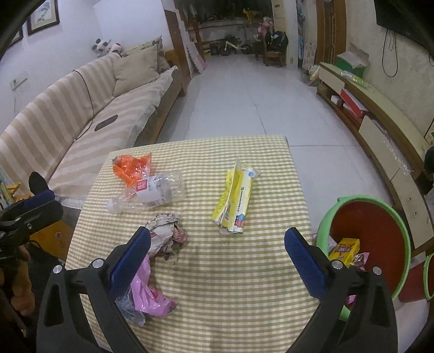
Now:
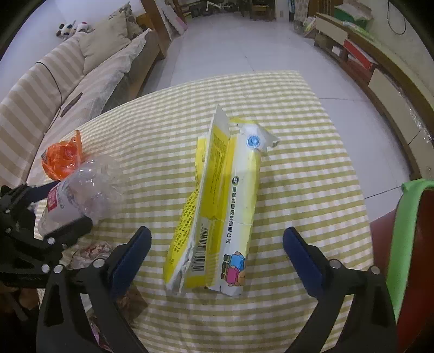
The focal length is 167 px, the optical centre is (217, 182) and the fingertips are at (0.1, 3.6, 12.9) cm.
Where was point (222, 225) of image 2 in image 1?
[236, 205]
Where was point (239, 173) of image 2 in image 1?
[244, 186]
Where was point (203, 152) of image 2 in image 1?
[230, 177]
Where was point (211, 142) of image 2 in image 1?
[234, 173]
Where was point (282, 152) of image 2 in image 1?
[264, 181]
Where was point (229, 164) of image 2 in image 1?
[240, 182]
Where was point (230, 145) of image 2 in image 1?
[241, 175]
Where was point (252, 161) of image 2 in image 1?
[249, 182]
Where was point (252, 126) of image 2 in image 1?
[250, 168]
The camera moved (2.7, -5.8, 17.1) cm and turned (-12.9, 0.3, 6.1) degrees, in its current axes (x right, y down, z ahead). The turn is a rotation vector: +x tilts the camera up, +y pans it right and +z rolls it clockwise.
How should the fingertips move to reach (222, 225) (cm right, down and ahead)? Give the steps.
Same point in image 1: (236, 205)
Lens distortion: small
Corrected for the turn = (236, 205) rotated by (12.9, -0.3, -6.1) degrees = (235, 165)
Disparity in y = 165 - 225 = -60 px
Pixels from centre = 165 - 182 = -17 px
Depth = (focal length · move down - pixels from centre · move ahead) / disparity = (167 · (-5.8) - (-17) · 17.1) / (-60) = (-968.6 - (-290.7)) / (-60) = -677.9 / (-60) = 11.3 cm
Right of the camera = (x - centre x) · depth / focal length = (222 - 217) · 11.3 / 167 = 0.3 cm
Down from the camera = (y - centre y) · depth / focal length = (225 - 182) · 11.3 / 167 = 2.9 cm
From the fingertips = (right, down, depth) - fingertips = (0.3, 2.9, 11.3) - (0.1, 3.6, 12.9) = (0.2, -0.7, -1.6) cm
Between the fingers? maybe
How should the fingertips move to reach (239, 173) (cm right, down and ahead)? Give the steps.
Same point in image 1: (244, 186)
Lens distortion: small
Corrected for the turn = (244, 186) rotated by (12.9, -0.3, -6.1) degrees = (242, 145)
Disparity in y = 145 - 173 = -28 px
Pixels from centre = 145 - 182 = -37 px
Depth = (focal length · move down - pixels from centre · move ahead) / disparity = (167 · (-5.8) - (-37) · 17.1) / (-28) = (-968.6 - (-632.7)) / (-28) = -335.9 / (-28) = 12.0 cm
Right of the camera = (x - centre x) · depth / focal length = (239 - 217) · 12.0 / 167 = 1.6 cm
Down from the camera = (y - centre y) · depth / focal length = (173 - 182) · 12.0 / 167 = -0.6 cm
From the fingertips = (right, down, depth) - fingertips = (1.6, -0.6, 12.0) - (0.1, 3.6, 12.9) = (1.5, -4.2, -0.9) cm
Between the fingers? no
